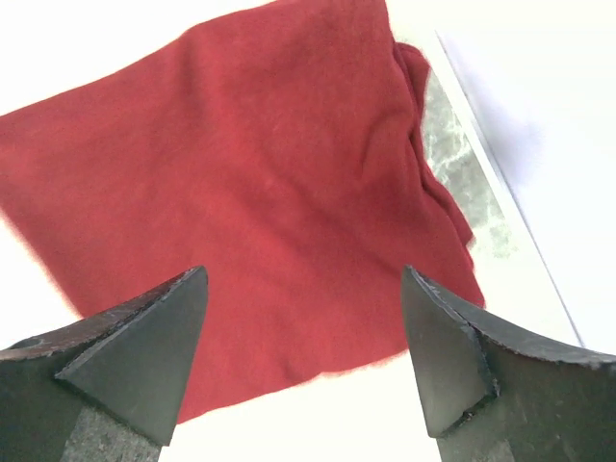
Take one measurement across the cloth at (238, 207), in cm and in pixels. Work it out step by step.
Real size: about 24.7 cm
Endpoints: (46, 267), (422, 150)
Size in pixels = sqrt((422 - 46)^2 + (267 - 150)^2) = 394 px
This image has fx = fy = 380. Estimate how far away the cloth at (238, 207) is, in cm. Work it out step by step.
Distance from the camera = focal length * real size / size in pixels = 380 * 24.7 / 394 = 23.8 cm
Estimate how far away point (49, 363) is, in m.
0.062
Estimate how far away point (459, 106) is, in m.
0.350
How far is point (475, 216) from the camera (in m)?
0.343
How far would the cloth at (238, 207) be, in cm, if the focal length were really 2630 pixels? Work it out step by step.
Distance from the camera = focal length * real size / size in pixels = 2630 * 24.7 / 394 = 164.9 cm
